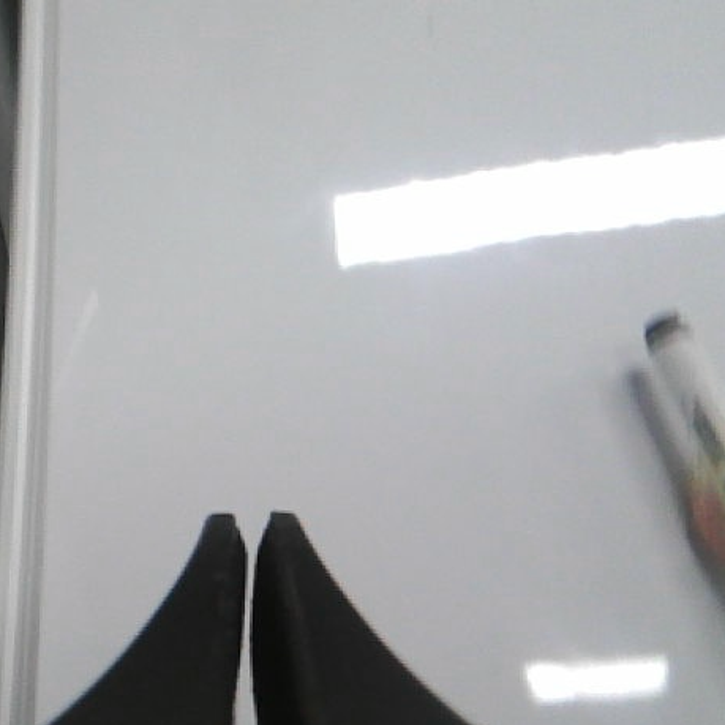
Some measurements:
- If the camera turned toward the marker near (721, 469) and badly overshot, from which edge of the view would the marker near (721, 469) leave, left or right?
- Left.
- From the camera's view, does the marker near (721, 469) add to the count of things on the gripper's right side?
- Yes.
